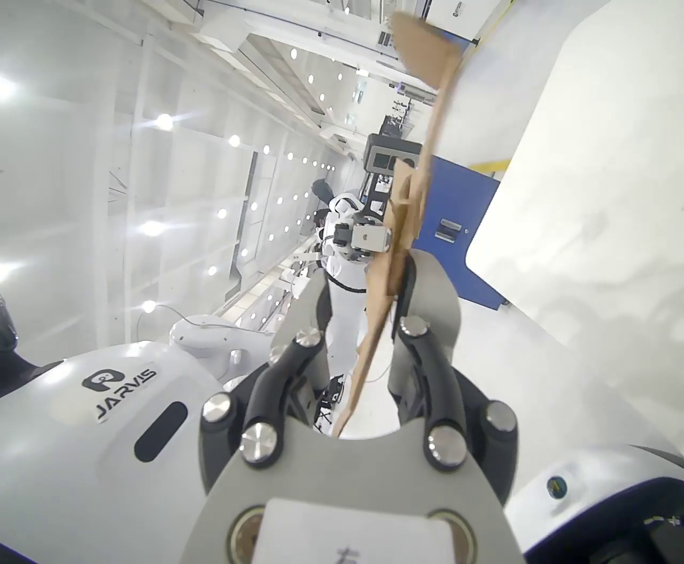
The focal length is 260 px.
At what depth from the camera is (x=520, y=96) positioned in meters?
2.13

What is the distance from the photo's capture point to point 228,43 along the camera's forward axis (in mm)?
3481

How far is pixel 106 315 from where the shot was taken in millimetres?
3279

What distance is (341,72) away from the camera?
6179 mm

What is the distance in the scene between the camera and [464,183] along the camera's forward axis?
116.6 centimetres

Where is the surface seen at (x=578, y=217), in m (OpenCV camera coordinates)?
(0.341, -0.073, 0.378)

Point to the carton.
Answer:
(413, 198)

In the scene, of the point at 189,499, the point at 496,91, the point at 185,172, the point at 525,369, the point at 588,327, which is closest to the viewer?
the point at 189,499

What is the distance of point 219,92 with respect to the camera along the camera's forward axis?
4172 millimetres

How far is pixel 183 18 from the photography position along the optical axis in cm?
308.2

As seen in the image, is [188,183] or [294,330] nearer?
[294,330]

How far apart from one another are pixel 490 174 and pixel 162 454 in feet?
8.39

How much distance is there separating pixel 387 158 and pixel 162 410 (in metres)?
0.36

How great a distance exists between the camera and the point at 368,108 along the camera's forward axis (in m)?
6.23

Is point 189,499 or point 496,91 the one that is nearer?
point 189,499

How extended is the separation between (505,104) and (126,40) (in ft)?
14.16

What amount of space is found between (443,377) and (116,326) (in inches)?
194.02

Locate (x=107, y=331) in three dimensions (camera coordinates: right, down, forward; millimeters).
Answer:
(-3487, 928, 3328)
